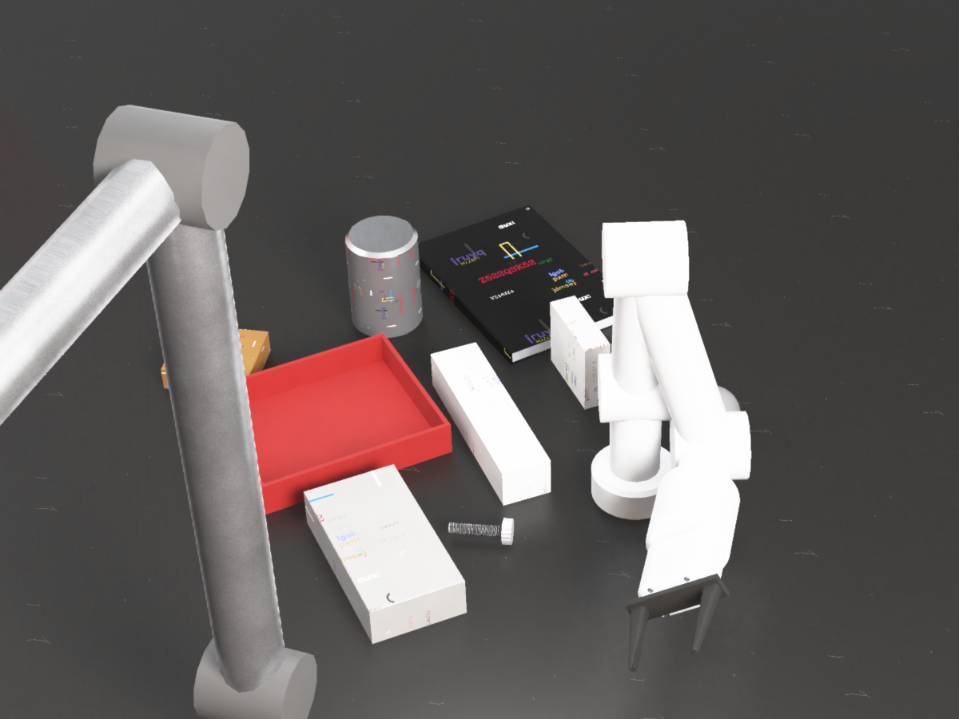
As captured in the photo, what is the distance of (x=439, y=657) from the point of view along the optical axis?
1.726 metres

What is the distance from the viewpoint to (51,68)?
8.335 ft

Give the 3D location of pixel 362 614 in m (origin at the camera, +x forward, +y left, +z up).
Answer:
(1.745, 0.102, -0.222)

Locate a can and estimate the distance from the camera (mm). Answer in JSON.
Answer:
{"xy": [383, 276], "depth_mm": 2024}

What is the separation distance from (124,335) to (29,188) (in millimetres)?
321

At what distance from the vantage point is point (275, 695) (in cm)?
151.7

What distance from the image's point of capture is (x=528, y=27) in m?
2.583

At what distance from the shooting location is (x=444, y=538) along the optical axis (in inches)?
72.50

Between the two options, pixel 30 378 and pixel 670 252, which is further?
pixel 670 252

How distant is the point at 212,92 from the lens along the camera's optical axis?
2481mm

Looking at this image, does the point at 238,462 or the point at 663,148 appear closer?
the point at 238,462

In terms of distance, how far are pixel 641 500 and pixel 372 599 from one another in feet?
0.900

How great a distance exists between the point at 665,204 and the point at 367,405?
0.472 meters

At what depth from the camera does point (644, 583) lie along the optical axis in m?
1.649

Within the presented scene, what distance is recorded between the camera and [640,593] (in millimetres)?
1652

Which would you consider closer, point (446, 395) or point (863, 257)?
point (446, 395)

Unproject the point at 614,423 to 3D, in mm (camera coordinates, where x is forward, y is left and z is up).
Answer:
(1813, -122, -57)

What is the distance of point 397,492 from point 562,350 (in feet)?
0.864

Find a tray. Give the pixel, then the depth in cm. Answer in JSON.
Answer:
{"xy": [340, 419], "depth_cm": 197.5}
